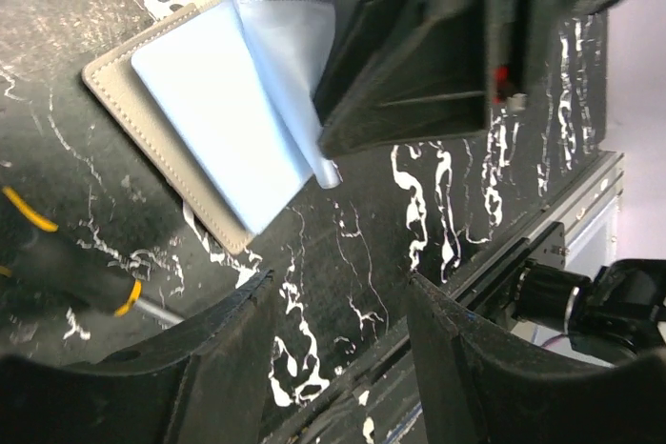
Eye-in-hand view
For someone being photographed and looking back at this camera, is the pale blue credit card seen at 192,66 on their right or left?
right
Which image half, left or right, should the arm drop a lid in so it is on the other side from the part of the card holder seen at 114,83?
right
